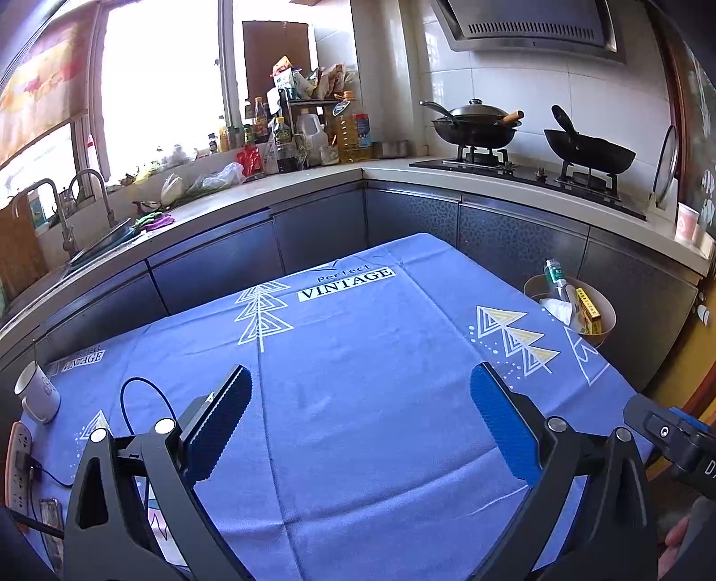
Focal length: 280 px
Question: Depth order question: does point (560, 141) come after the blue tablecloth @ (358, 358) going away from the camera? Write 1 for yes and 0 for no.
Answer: 1

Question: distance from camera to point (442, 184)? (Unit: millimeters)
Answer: 714mm.

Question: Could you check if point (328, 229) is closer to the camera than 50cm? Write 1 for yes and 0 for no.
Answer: 0

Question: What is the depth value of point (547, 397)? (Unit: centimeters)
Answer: 24.1cm.

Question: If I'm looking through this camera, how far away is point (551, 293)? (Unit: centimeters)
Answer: 45.6cm.

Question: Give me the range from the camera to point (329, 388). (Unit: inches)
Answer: 11.6in.

